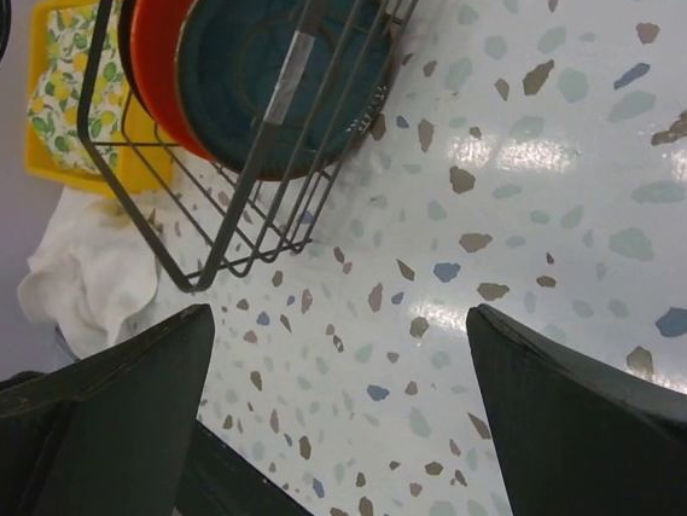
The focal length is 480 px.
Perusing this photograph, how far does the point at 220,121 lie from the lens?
284 millimetres

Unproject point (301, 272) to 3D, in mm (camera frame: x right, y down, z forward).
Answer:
(-35, 12, 388)

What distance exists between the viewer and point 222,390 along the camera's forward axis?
46.9cm

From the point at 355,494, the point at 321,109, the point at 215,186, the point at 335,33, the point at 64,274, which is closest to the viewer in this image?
the point at 335,33

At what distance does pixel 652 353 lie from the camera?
0.728 ft

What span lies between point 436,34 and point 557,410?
272 millimetres

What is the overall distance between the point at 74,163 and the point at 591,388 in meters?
0.663

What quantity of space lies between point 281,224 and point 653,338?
27.7 centimetres

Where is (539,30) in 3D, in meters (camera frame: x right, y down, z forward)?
(0.106, -0.123, 0.254)

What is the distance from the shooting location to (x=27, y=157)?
2.358 feet

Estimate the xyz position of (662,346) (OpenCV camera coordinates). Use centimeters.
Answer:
(14.8, 4.1, 21.9)

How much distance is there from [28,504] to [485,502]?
0.274 m

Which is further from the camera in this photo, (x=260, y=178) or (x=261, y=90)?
(x=260, y=178)

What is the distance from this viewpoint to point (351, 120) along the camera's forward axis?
31.7 centimetres

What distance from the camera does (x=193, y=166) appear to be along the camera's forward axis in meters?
0.501

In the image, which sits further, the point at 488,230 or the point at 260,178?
the point at 260,178

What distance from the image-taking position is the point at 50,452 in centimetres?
6.7

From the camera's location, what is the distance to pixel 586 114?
0.785 feet

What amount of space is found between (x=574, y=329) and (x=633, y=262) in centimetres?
4.4

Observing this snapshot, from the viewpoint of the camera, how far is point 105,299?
626 mm

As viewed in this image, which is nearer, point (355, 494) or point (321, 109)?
point (321, 109)

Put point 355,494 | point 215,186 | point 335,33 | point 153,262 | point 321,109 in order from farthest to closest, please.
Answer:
point 153,262, point 215,186, point 355,494, point 321,109, point 335,33

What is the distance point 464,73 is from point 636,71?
9.4cm
